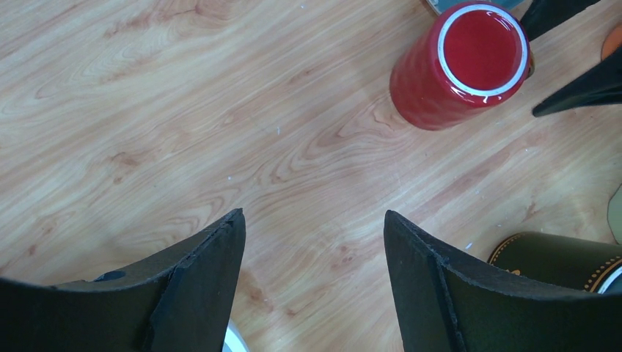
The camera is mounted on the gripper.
camera to the spot at [427, 254] distance pls
Measure in centimeters.
=> 9.4
How much more distant from the viewpoint is the spot at [143, 175] than the spot at [225, 323]? Measure in centimeters.
=> 17.7
The spot at [284, 306] — depth? Measure in centimeters.
=> 29.8
the spot at [464, 67] further from lens than the spot at [125, 39]
=> nope
Work out how far the spot at [180, 65] is from the camera's viewpoint. Measure in centimeters.
=> 29.9
